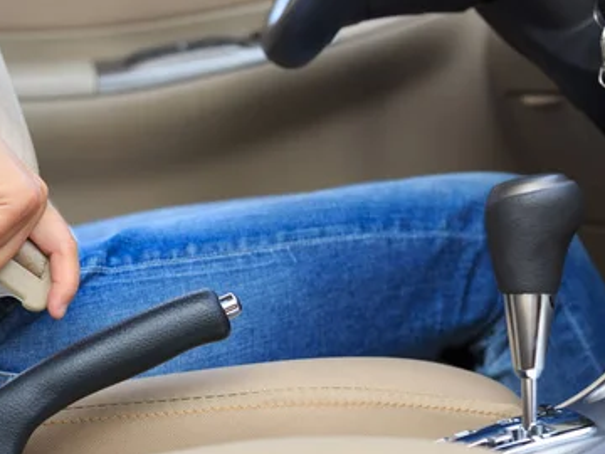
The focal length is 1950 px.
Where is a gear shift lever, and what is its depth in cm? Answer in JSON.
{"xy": [530, 266], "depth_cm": 130.6}
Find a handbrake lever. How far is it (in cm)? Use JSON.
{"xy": [52, 392], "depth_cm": 130.6}
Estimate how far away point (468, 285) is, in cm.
162.9
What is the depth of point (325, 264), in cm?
157.9
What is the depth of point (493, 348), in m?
1.652
